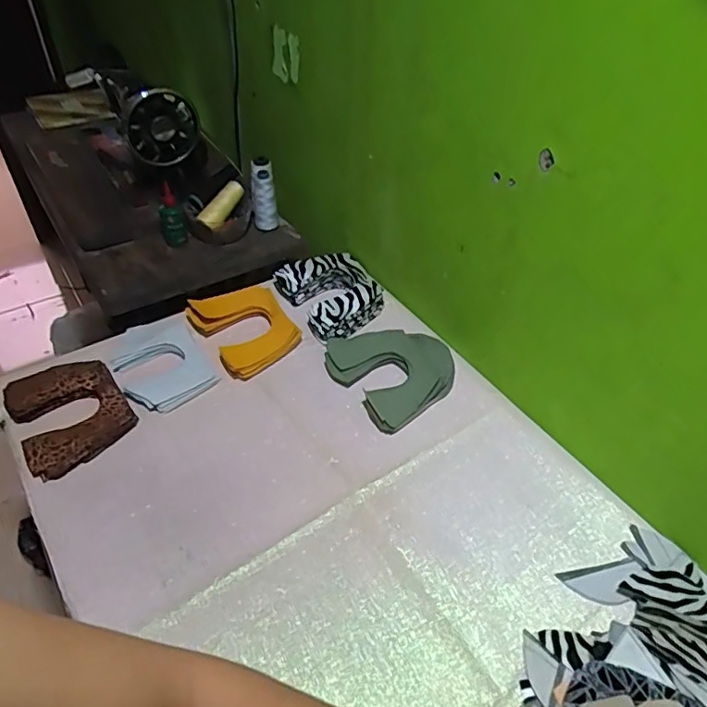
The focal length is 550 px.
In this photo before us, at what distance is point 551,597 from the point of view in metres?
0.604

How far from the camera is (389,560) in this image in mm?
626

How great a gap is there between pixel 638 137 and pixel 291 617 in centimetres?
58.9

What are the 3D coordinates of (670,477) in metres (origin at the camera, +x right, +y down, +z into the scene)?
(0.363, 0.141, 0.632)

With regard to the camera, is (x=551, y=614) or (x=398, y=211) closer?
(x=551, y=614)

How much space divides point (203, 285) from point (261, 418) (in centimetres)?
34.0

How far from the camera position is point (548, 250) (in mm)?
662

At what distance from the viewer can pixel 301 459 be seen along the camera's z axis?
2.356 feet

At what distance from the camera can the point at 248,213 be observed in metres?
1.073

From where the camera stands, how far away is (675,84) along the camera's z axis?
18.86 inches

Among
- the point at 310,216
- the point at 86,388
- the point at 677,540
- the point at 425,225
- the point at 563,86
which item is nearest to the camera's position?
the point at 563,86

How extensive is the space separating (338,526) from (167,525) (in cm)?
20.1

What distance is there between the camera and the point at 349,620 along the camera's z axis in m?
0.577

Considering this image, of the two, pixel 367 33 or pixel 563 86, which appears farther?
pixel 367 33

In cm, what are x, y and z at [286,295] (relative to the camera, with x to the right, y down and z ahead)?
(-11.2, -9.6, 92.0)

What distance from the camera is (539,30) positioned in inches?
21.98

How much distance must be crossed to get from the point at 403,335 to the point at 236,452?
1.025ft

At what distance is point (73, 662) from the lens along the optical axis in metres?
0.259

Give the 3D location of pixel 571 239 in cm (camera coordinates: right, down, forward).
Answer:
(24.9, -13.0, 63.0)

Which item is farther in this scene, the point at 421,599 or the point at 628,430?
the point at 628,430

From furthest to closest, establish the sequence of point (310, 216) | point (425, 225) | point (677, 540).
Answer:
point (310, 216) > point (425, 225) > point (677, 540)

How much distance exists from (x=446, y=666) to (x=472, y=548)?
5.26 inches

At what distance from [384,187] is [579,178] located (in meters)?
0.434
